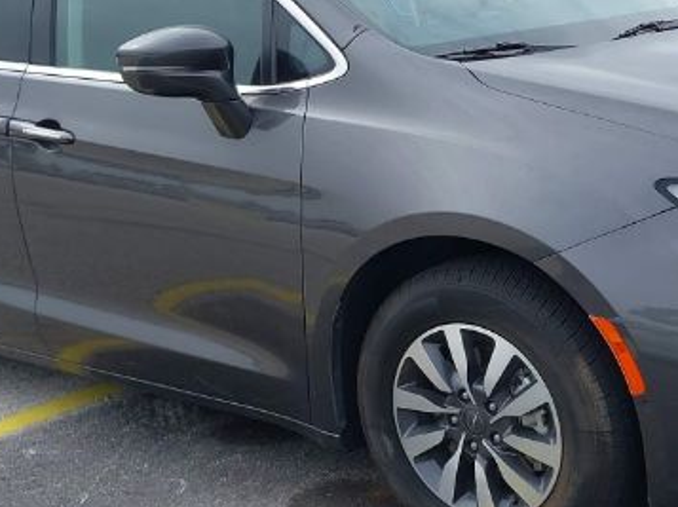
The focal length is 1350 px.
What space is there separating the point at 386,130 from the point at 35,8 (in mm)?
1435

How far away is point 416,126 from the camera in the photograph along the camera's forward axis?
10.8 feet

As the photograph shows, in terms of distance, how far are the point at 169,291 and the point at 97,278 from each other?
1.03 feet

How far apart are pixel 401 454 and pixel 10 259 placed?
156 cm

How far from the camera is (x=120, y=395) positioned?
4934 mm

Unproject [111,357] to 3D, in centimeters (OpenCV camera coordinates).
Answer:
(-70, 32, 416)

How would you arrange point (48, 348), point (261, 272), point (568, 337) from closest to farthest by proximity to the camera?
1. point (568, 337)
2. point (261, 272)
3. point (48, 348)

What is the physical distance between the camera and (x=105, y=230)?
3.97 meters

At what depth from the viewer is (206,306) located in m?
3.80

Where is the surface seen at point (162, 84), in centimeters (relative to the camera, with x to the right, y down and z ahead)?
(-45, -43, 346)

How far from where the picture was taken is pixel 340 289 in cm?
344

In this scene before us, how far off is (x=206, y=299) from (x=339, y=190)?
0.61m

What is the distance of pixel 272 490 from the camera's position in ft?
13.1

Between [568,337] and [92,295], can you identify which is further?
[92,295]

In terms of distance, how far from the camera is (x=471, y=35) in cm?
364

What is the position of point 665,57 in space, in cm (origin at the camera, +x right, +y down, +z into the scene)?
(86, -51, 354)

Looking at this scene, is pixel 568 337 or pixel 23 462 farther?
pixel 23 462

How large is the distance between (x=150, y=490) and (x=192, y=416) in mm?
608

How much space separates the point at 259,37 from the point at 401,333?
0.90 metres

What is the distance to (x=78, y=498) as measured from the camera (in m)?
4.06

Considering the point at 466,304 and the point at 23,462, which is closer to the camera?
the point at 466,304

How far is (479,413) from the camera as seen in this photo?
10.8ft

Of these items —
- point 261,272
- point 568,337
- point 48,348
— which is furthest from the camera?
point 48,348
